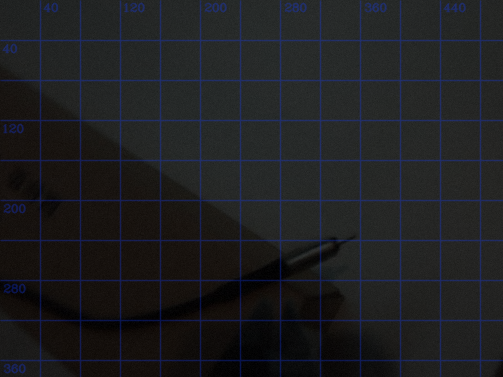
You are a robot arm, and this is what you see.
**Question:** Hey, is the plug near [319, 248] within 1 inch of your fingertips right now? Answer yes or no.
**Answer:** No

